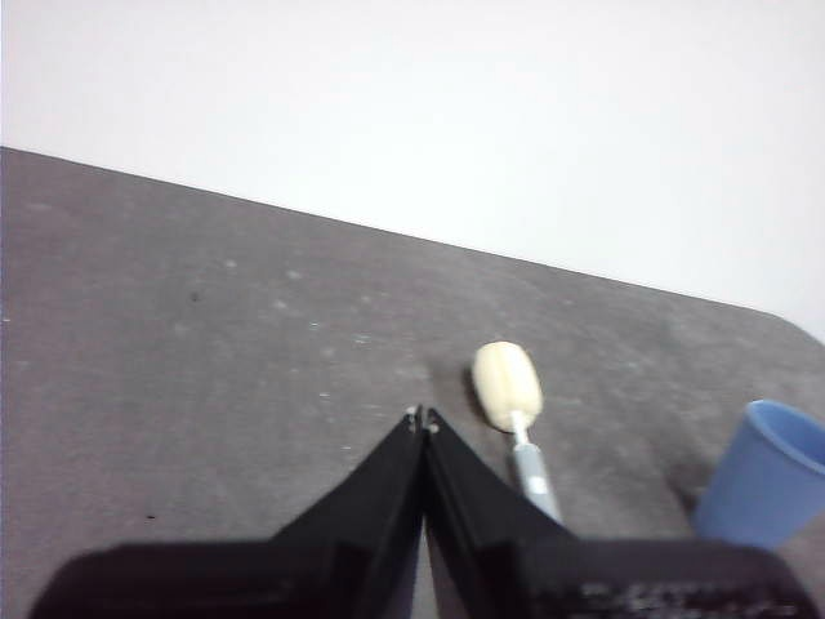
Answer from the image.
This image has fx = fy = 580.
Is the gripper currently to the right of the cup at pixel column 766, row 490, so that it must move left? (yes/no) no
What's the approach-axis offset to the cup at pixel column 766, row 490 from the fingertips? 9.6 inches
